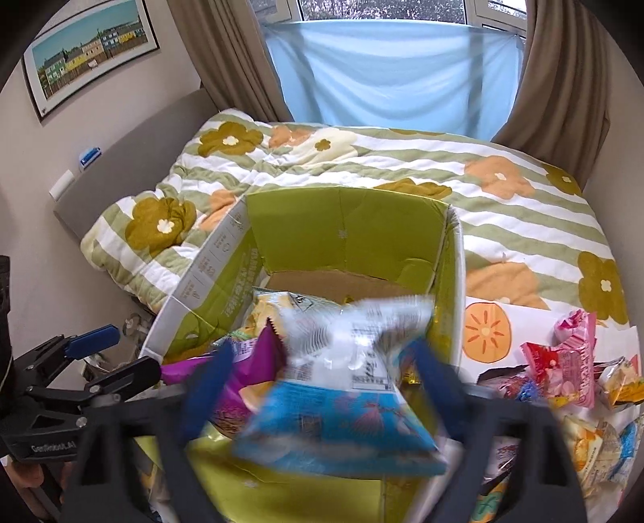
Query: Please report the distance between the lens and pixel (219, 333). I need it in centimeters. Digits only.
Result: 28.3
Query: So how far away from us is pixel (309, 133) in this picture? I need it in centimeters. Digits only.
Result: 94.4
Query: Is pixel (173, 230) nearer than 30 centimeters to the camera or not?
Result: No
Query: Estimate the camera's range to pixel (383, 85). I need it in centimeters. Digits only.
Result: 93.8
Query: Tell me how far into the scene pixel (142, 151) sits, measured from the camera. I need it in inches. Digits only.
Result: 30.8
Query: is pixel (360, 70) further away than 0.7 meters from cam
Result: Yes
